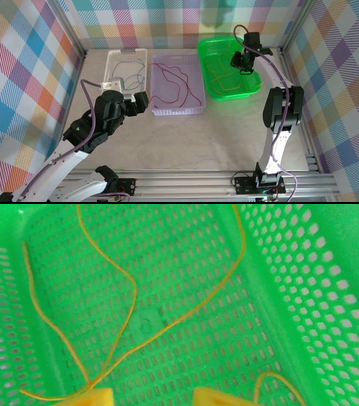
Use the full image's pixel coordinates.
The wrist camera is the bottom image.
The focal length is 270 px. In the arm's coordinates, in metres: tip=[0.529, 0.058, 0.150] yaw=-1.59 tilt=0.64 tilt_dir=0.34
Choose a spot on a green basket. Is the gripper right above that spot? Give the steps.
Green basket: at (318, 270)
Spot straight below the gripper: (194, 365)
Gap right in the picture ~ 0.073 m
Gap up in the picture ~ 0.054 m
Picture right, in the arm's axes = (cos(yaw), sin(yaw)) = (cos(-1.59), sin(-1.59)) = (-0.019, -1.000)
Picture up, in the arm's axes = (-sin(yaw), cos(yaw)) = (1.000, -0.019)
Move = gap right * picture right + gap up * picture up = 0.073 * (-0.019, -1.000) + 0.054 * (1.000, -0.019) = (0.053, -0.074) m
New position = tip + move = (0.529, 0.058) + (0.053, -0.074) = (0.582, -0.016) m
Length of the move = sqrt(0.053**2 + (-0.074)**2) = 0.091 m
Lined up (within 0.02 m)? 0.091 >= 0.02, so no
